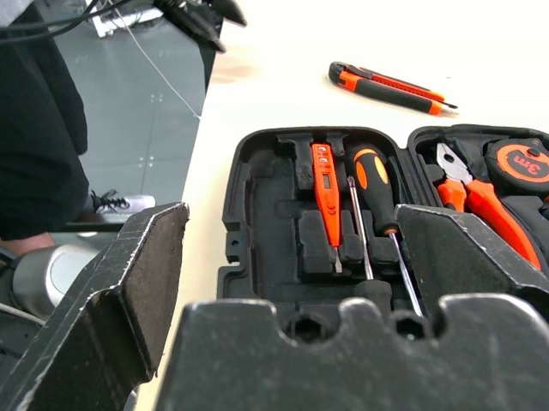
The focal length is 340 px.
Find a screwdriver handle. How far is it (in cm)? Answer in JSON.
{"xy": [369, 169], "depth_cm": 27.5}
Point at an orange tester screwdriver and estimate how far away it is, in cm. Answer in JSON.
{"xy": [327, 190], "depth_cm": 26.4}
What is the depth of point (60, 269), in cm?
37.1
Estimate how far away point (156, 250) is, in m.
0.073
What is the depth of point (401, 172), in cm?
27.3
